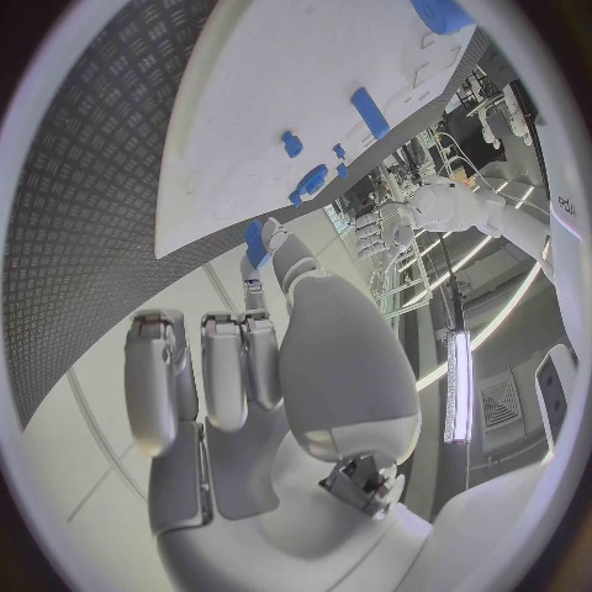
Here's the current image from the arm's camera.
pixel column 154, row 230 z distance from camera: 11.5 cm
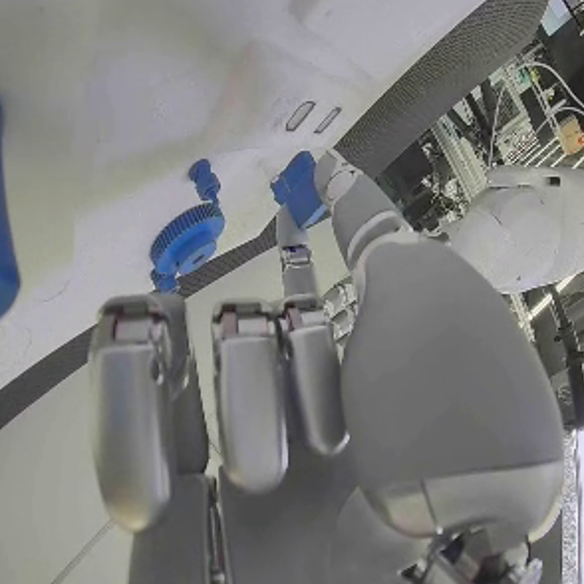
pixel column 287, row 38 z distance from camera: 10.2 cm
